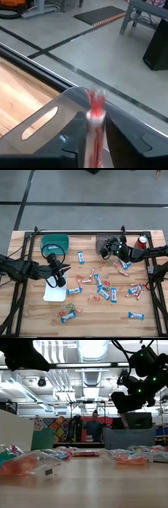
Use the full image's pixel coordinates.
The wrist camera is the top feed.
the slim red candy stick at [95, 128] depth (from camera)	4 inches
